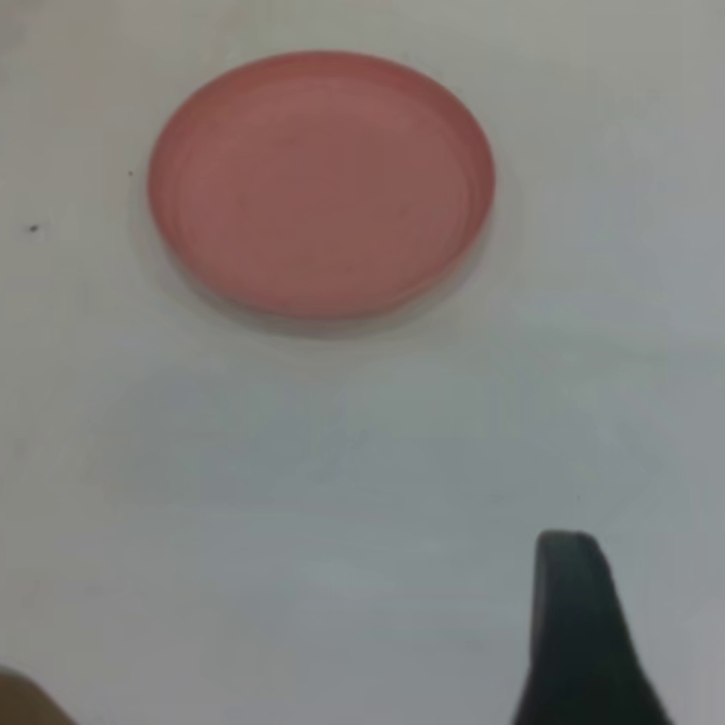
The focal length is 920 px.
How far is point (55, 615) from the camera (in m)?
0.427
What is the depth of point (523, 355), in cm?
50.9
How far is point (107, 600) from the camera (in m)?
0.431
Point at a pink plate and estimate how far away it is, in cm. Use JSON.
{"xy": [320, 182], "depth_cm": 56.2}
